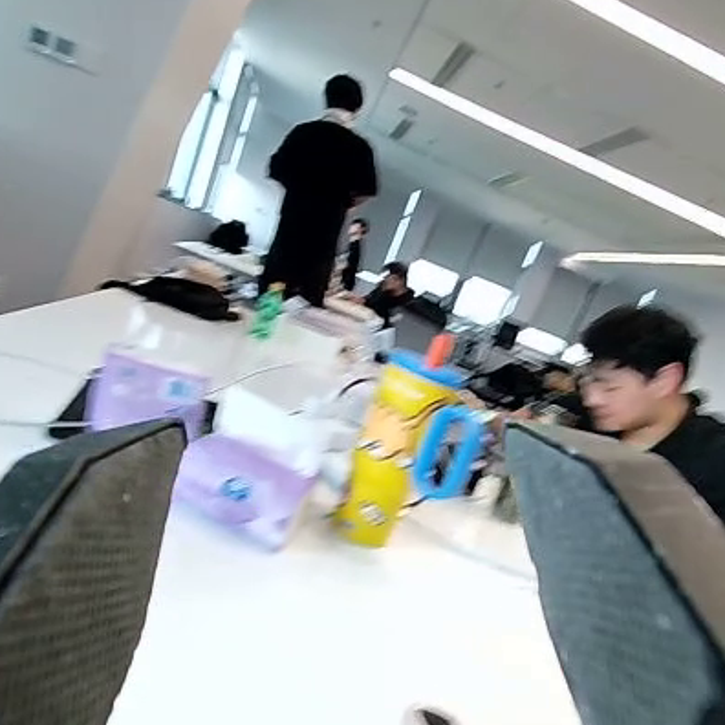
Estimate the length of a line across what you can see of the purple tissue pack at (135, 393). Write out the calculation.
True size ≈ 10.1 cm
Edges: (93, 387), (203, 404)
Size in the image = sqrt((203 - 93)^2 + (404 - 387)^2) = 111 px
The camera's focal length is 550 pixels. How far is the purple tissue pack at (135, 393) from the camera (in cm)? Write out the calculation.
Depth = focal length * true size / size in the image = 550 * 10.1 / 111 = 50.0 cm
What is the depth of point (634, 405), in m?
1.074
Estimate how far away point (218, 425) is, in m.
0.553
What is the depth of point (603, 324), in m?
1.084
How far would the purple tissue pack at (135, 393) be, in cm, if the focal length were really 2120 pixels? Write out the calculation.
Depth = focal length * true size / size in the image = 2120 * 10.1 / 111 = 192.9 cm
